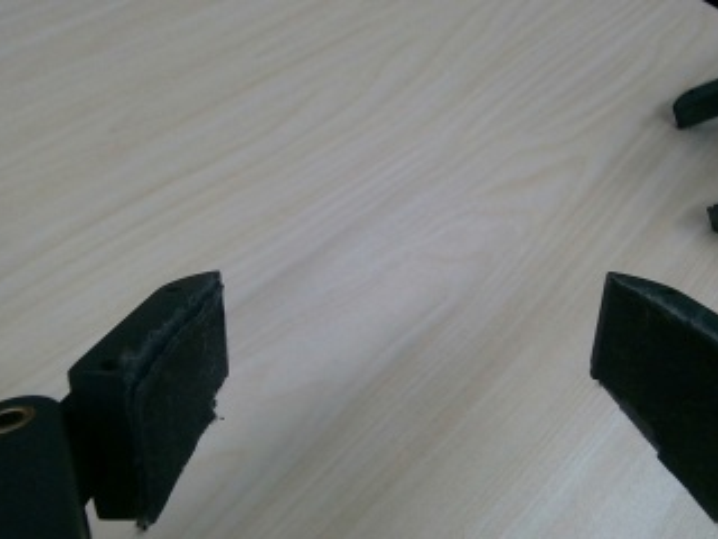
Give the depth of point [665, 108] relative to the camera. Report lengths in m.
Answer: About 0.312 meters.
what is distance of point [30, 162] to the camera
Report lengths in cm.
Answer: About 25.6 centimeters.
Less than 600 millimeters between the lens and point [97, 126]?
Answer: Yes.
